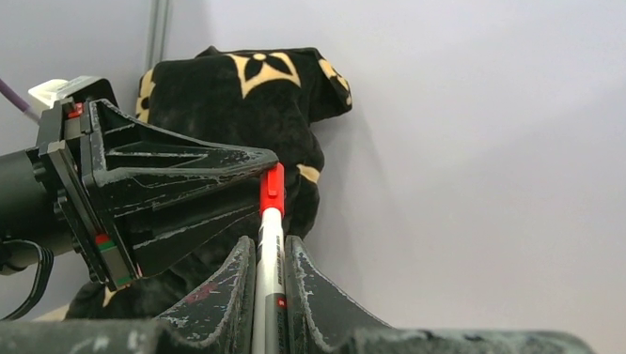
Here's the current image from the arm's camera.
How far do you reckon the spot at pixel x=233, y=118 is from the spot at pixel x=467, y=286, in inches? The distance is about 19.8 in.
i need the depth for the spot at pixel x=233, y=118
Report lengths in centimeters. Close to 64.4 cm.
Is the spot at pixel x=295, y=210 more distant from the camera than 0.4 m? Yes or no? yes
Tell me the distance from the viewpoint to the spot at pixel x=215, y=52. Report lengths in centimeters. 76.8 cm.
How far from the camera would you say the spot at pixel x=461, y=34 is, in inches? The spot at pixel x=461, y=34 sits about 27.6 in away.
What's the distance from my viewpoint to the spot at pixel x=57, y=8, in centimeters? It's about 64.2 cm away.
